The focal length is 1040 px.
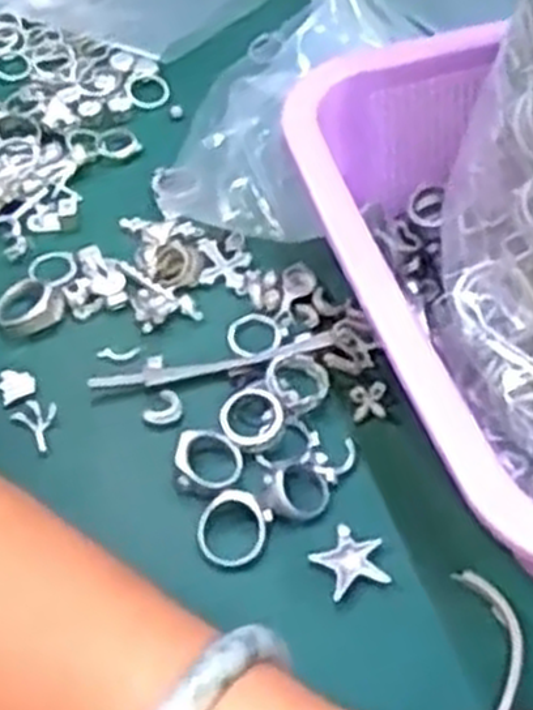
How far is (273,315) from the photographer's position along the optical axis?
16.71 inches

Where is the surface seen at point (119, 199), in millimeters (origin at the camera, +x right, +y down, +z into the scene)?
(-67, -71, 465)

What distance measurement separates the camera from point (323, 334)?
41.4 cm

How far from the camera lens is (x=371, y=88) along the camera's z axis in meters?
0.400

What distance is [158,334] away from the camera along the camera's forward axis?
42.0cm

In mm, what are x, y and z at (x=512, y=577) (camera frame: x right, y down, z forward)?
(80, 71, 353)

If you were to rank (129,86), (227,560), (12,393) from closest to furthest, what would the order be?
(227,560) → (12,393) → (129,86)

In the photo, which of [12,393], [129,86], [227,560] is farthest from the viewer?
[129,86]

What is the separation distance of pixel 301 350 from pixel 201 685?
168 millimetres

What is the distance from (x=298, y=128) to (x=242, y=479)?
130 mm

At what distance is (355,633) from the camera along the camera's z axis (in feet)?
1.154

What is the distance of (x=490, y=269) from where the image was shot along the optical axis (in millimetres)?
339

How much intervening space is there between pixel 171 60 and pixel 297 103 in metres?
0.145

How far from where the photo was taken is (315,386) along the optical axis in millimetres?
402

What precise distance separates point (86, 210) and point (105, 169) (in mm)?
32

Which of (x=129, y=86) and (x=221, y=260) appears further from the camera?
(x=129, y=86)

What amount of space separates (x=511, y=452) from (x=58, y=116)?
10.83 inches

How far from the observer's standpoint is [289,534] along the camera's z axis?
36.7cm

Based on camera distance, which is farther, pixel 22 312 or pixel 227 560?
pixel 22 312

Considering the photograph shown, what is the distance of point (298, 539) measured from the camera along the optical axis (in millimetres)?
366

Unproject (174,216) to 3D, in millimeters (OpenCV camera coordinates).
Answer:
(-41, -61, 452)

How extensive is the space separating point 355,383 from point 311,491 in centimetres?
4.9
